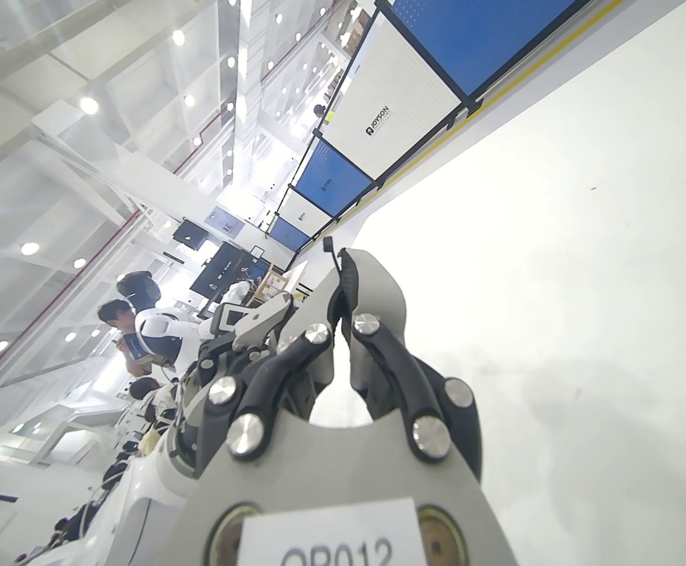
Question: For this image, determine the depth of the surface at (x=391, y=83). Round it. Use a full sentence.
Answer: The distance from the camera to the surface at (x=391, y=83) is 84 inches.

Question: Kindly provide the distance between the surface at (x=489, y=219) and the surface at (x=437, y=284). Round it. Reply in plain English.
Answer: Straight-line distance, the surface at (x=489, y=219) to the surface at (x=437, y=284): 4 inches.

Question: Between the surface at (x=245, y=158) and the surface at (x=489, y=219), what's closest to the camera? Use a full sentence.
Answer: From the camera's viewpoint, the closer of the surface at (x=245, y=158) and the surface at (x=489, y=219) is the surface at (x=489, y=219).

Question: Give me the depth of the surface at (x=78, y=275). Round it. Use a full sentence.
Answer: The distance between the camera and the surface at (x=78, y=275) comes out to 189 inches.

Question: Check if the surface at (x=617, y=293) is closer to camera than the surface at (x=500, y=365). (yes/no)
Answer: yes

